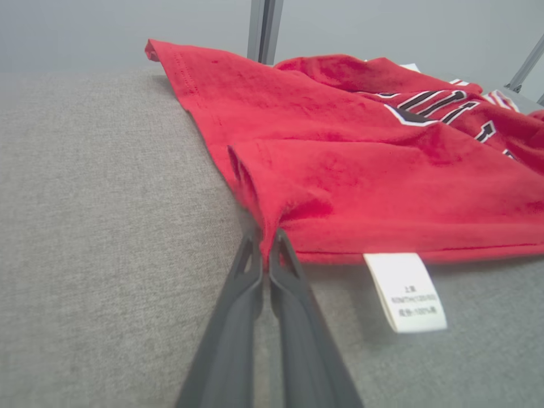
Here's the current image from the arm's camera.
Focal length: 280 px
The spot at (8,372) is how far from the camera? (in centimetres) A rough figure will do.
9cm
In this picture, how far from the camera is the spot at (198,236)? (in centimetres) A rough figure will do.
14cm
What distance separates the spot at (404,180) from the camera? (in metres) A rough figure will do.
0.17m
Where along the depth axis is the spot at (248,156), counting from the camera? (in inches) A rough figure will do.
6in
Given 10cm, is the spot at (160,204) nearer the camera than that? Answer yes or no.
No
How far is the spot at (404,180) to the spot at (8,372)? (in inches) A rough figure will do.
8in
